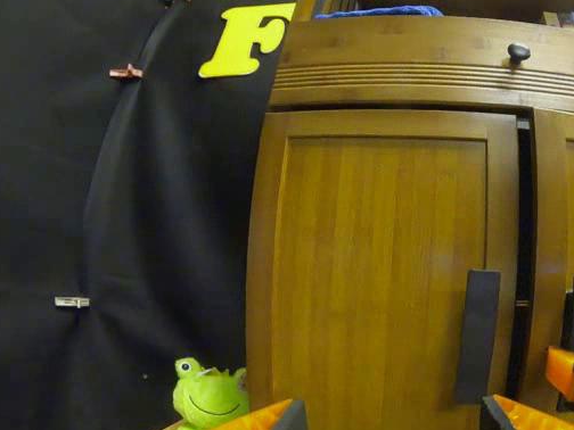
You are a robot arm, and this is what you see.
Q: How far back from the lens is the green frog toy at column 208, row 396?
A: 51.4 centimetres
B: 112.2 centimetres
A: A
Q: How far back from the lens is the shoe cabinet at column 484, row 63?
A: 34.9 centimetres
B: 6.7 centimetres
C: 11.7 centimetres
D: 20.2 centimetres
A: A
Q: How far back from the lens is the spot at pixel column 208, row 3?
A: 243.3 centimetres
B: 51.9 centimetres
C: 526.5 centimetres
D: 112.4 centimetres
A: D
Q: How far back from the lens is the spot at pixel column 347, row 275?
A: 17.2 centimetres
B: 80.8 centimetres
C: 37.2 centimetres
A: C
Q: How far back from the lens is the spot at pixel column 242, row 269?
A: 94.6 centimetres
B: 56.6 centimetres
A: A
